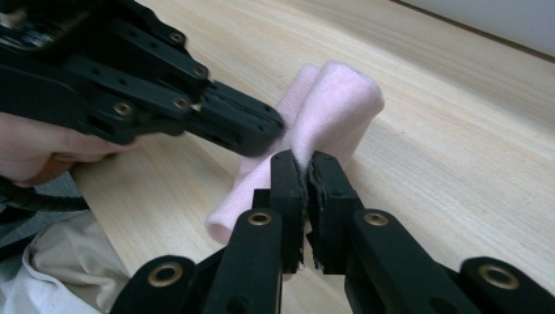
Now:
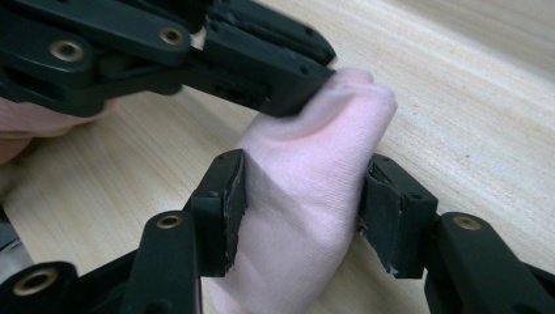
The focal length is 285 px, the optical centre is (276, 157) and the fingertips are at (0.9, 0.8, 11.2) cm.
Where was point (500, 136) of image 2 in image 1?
[424, 119]
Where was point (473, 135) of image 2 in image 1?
[407, 119]
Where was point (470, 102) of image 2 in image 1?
[406, 99]
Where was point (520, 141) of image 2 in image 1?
[437, 123]
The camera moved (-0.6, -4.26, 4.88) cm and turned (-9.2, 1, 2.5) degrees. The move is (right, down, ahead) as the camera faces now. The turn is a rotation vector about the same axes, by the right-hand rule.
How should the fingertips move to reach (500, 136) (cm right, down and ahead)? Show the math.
Match in image 1: (424, 119)
Lens distortion: small
Corrected for the turn = (424, 119) rotated by (9.2, -1, -2.5) degrees = (420, 65)
Disparity in x = 420 - 500 = -80 px
Pixels from centre = 420 - 276 = 144 px
Depth = (focal length · move right - pixels from centre · move ahead) / disparity = (285 · (-0.6) - 144 · 4.88) / (-80) = (-171 - 702.72) / (-80) = -873.72 / (-80) = 10.9 cm
Right of the camera = (x - centre x) · depth / focal length = (500 - 276) · 10.9 / 285 = 8.6 cm
Down from the camera = (y - centre y) · depth / focal length = (136 - 157) · 10.9 / 285 = -0.8 cm
Offset = (right, down, depth) - fingertips = (8.6, -0.8, 10.9) - (0.9, 0.8, 11.2) = (7.7, -1.6, -0.3) cm
Between the fingers? no
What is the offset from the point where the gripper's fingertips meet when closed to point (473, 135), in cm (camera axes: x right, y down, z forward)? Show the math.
Match in image 1: (407, 119)
Lens distortion: small
Corrected for the turn = (407, 119) rotated by (9.2, -1, -2.5) degrees = (403, 66)
Disparity in x = 403 - 473 = -70 px
Pixels from centre = 403 - 276 = 127 px
Depth = (focal length · move right - pixels from centre · move ahead) / disparity = (285 · (-0.6) - 127 · 4.88) / (-70) = (-171 - 619.76) / (-70) = -790.76 / (-70) = 11.3 cm
Right of the camera = (x - centre x) · depth / focal length = (473 - 276) · 11.3 / 285 = 7.8 cm
Down from the camera = (y - centre y) · depth / focal length = (135 - 157) · 11.3 / 285 = -0.9 cm
Offset = (right, down, depth) - fingertips = (7.8, -0.9, 11.3) - (0.9, 0.8, 11.2) = (6.9, -1.7, 0.1) cm
Between the fingers? no
